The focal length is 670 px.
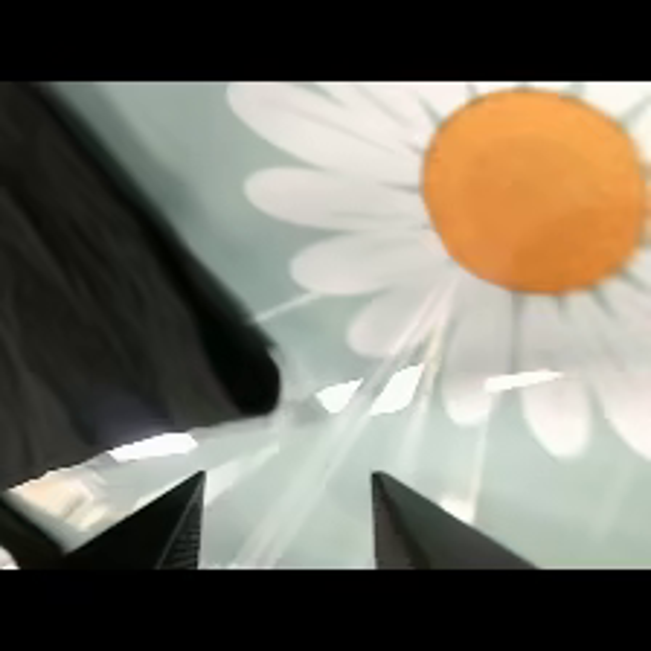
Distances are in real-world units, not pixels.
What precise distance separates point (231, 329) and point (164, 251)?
0.104 ft

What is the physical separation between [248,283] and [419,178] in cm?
6.6

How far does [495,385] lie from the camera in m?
0.167

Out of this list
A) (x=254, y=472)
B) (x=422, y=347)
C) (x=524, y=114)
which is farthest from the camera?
(x=254, y=472)

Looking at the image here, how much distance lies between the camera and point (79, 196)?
0.660ft

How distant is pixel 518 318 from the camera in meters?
0.149

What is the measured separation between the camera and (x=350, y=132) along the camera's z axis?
0.139m

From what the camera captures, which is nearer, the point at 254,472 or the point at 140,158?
the point at 140,158

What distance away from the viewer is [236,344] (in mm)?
213

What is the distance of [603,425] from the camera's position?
0.520 ft

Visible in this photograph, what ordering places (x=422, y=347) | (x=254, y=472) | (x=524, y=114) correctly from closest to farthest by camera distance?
(x=524, y=114) < (x=422, y=347) < (x=254, y=472)

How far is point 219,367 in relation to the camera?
0.744ft

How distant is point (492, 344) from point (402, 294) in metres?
0.024

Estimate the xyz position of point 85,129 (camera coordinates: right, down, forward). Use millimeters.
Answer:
(-53, -63, 180)

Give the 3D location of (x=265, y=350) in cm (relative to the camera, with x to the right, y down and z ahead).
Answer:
(-0.5, -0.4, 20.8)

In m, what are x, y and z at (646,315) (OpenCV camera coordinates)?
(0.072, -0.009, 0.133)

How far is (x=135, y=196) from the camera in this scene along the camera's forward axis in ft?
0.619

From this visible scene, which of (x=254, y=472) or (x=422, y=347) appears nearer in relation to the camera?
(x=422, y=347)

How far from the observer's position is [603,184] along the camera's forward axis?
12.0 centimetres

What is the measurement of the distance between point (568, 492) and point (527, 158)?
0.326 feet

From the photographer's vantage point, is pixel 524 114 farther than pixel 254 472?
No

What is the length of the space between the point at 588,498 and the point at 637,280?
74 millimetres

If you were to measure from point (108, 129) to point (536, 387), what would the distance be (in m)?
0.127
